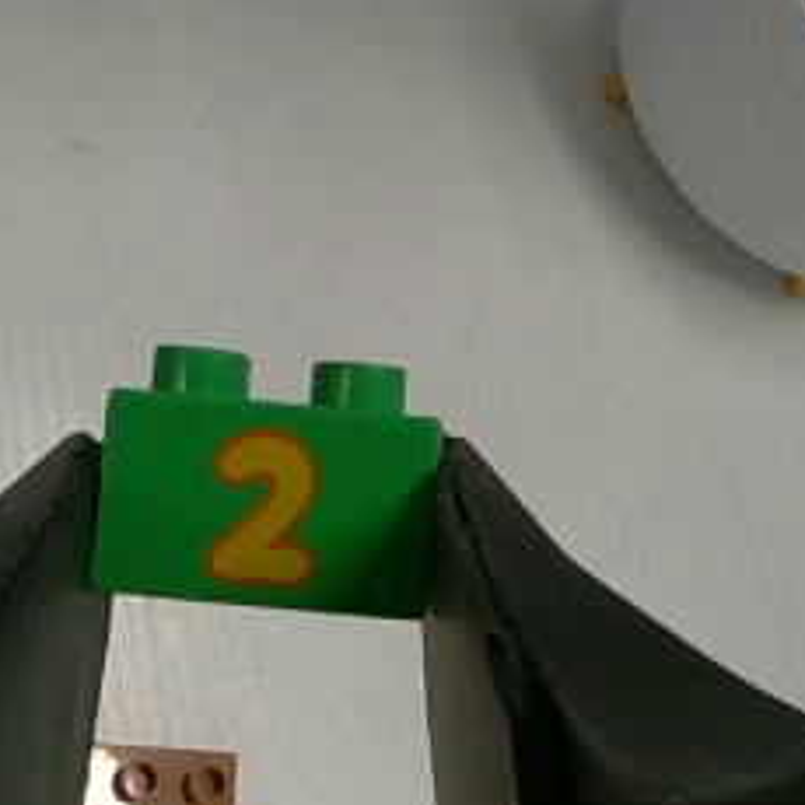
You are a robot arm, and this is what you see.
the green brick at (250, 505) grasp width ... 1.9cm
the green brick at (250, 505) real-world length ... 3.2cm
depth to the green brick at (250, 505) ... 12.8cm
